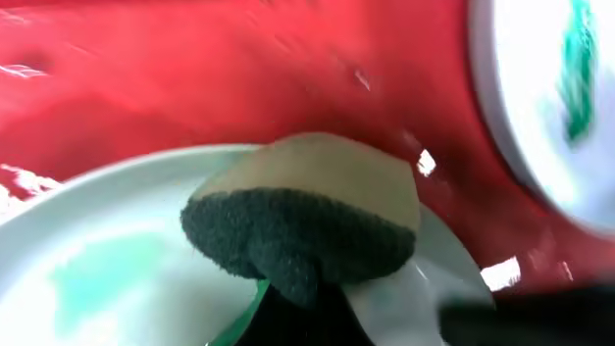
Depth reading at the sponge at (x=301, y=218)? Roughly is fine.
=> 8 cm
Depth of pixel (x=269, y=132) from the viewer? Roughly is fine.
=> 11 cm
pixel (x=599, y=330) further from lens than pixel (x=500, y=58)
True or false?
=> false
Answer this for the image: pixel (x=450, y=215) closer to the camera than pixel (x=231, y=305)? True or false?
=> false
